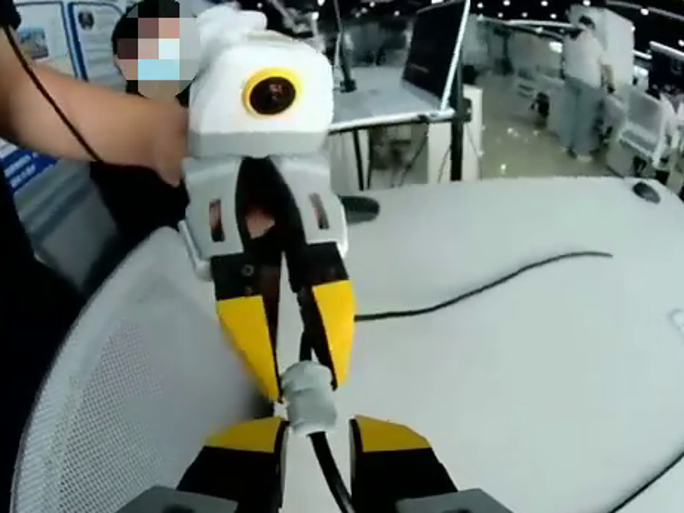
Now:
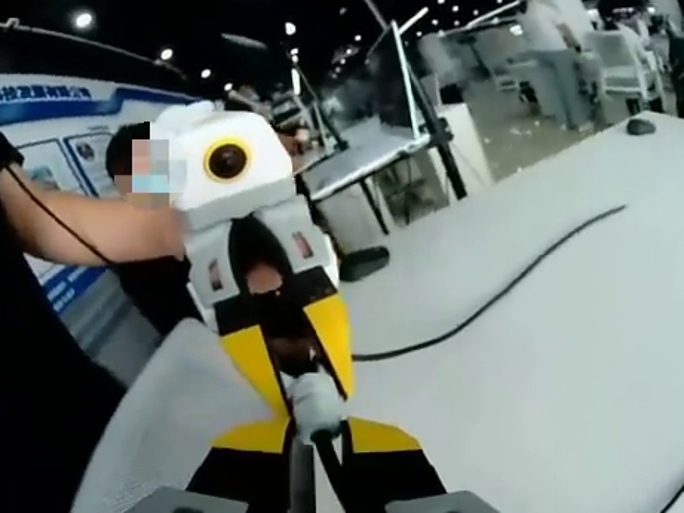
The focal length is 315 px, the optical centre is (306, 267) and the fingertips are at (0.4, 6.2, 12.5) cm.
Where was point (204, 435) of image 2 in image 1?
[163, 362]
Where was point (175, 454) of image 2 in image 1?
[133, 375]
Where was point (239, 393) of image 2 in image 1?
[211, 328]
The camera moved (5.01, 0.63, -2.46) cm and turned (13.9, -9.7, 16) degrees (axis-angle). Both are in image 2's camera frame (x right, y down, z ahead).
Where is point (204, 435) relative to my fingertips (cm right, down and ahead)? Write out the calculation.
Match in image 1: (163, 362)
Lens distortion: too large to triangulate
Depth by eye ≈ 27.8 cm
Right of the camera ≈ -10.5 cm
Down from the camera ≈ 17.3 cm
Offset = (right, down, depth) - fingertips = (-10.5, 17.3, 27.8) - (0.4, 6.2, 12.5) = (-10.9, 11.1, 15.3) cm
Would closing now pinch that exact spot? no
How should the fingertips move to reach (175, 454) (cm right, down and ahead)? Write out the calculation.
Match in image 1: (133, 375)
Lens distortion: too large to triangulate
Depth by eye ≈ 24.4 cm
Right of the camera ≈ -12.6 cm
Down from the camera ≈ 18.0 cm
Offset = (right, down, depth) - fingertips = (-12.6, 18.0, 24.4) - (0.4, 6.2, 12.5) = (-13.0, 11.8, 11.9) cm
Would closing now pinch that exact spot? no
